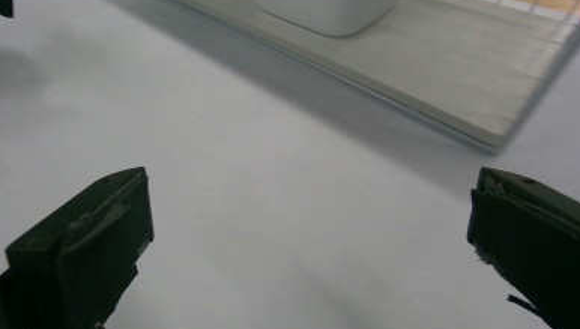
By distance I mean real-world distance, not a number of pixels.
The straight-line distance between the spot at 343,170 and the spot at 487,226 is 0.123 m.
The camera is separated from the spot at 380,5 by 0.276 m.
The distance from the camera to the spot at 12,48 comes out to 0.312 m.
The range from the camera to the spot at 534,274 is 0.073 m.
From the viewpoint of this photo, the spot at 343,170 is 0.206 m away.
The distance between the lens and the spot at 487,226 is 0.084 m.
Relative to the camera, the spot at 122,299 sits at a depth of 0.165 m.
